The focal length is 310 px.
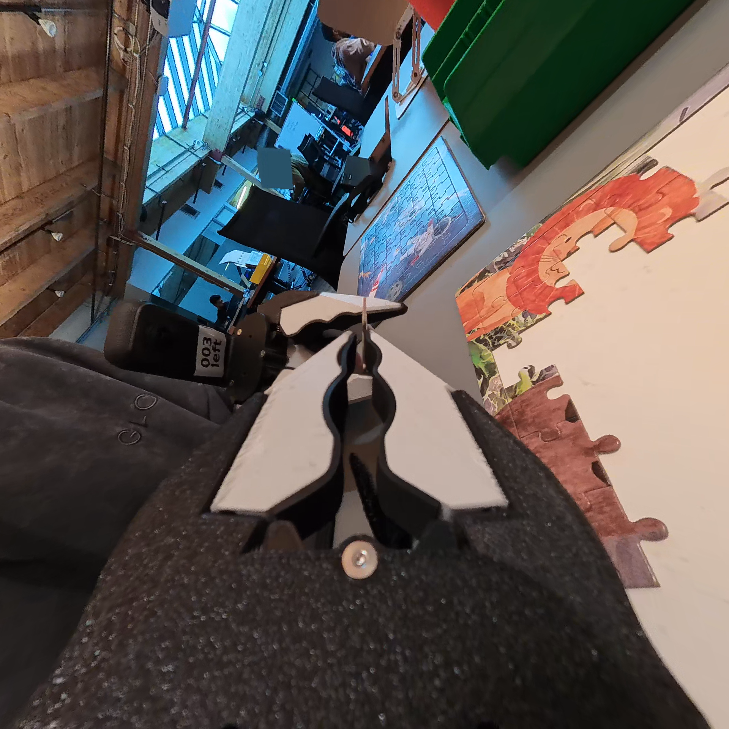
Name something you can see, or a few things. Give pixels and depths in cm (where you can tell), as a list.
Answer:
- bright slatted window (185,79)
- finished space-themed puzzle (418,224): 41.1 cm

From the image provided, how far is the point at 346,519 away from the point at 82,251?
21.397 ft

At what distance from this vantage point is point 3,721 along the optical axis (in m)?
0.197

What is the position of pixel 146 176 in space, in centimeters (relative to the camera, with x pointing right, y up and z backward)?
(-354.1, 306.0, -497.4)

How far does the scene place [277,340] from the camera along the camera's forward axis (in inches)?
9.32

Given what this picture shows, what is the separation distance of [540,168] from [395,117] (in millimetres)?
859

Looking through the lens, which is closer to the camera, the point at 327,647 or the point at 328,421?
the point at 327,647

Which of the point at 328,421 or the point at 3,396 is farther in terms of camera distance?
the point at 3,396

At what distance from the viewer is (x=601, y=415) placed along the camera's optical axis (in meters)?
0.144

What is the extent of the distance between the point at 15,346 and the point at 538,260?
0.562 metres

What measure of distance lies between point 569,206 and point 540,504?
0.231 metres

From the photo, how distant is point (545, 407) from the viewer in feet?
0.551

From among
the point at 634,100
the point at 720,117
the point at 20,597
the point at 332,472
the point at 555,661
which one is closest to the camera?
the point at 555,661

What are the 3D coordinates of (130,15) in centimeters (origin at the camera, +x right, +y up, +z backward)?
(-270.4, 402.2, -352.7)

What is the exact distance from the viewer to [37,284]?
13.666 ft

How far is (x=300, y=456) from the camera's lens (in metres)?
0.074

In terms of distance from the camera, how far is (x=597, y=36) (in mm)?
211

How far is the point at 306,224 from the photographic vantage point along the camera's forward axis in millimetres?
1300
